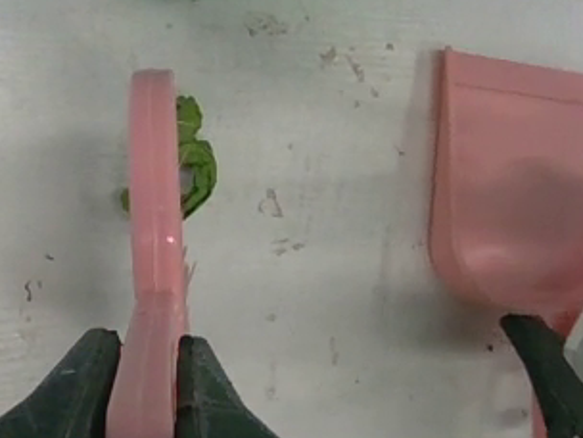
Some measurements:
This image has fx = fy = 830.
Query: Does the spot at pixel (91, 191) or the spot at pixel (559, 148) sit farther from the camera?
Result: The spot at pixel (559, 148)
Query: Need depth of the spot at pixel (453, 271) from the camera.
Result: 0.429 metres
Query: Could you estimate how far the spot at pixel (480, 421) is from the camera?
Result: 0.451 metres
